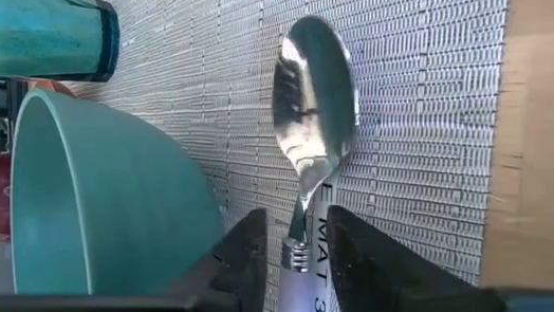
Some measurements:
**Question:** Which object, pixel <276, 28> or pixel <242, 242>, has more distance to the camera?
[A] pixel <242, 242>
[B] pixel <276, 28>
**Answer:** B

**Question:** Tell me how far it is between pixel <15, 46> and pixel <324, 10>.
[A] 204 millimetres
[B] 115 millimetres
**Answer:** A

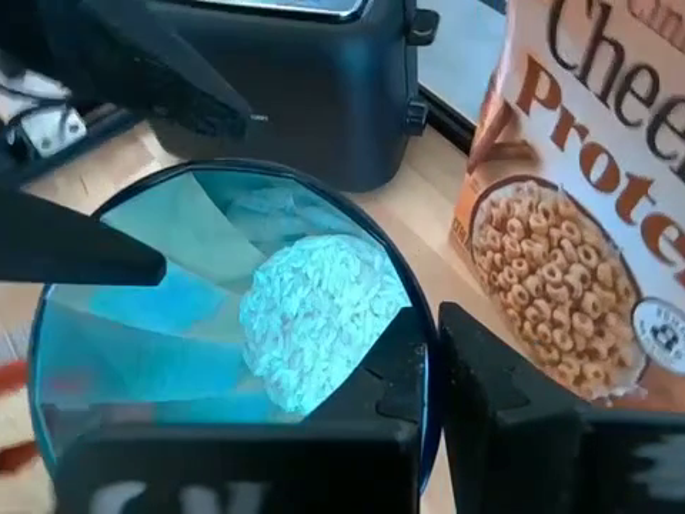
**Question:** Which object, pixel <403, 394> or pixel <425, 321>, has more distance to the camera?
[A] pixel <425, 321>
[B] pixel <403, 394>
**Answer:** A

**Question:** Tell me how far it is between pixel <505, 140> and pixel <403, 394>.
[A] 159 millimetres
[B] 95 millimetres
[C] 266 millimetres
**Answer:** C

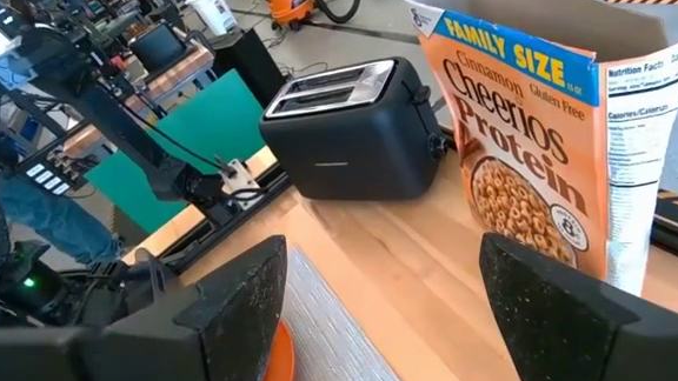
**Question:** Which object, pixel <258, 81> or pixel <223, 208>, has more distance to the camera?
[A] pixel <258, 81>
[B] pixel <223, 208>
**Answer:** A

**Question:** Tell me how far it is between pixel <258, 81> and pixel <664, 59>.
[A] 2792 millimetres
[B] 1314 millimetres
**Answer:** A

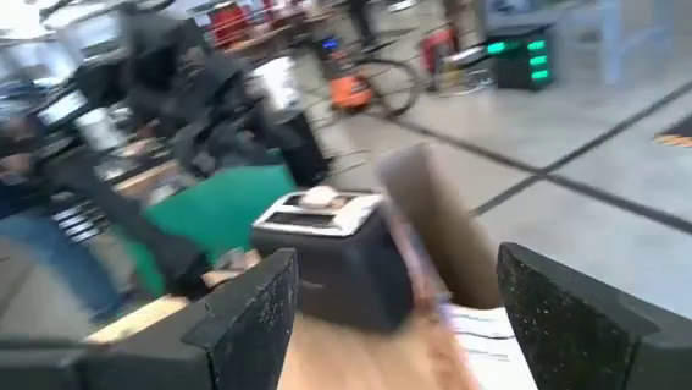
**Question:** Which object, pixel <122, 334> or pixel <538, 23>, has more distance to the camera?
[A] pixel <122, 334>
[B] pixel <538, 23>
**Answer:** B

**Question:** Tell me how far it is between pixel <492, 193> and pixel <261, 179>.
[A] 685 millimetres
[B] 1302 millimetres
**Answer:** B

